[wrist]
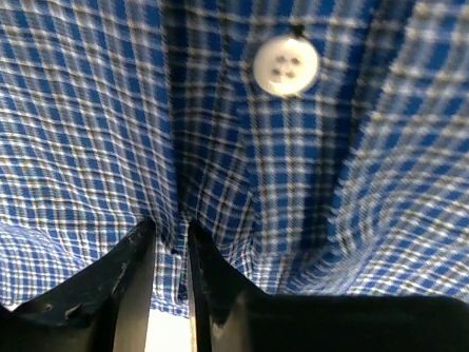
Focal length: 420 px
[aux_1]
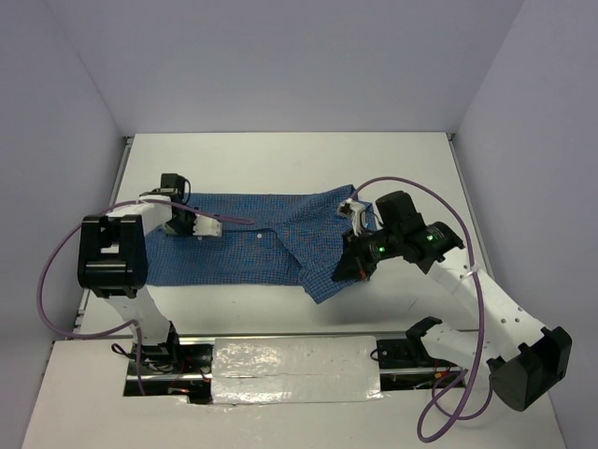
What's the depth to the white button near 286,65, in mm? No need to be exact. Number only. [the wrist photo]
86
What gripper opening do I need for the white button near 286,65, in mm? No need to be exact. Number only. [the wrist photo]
13
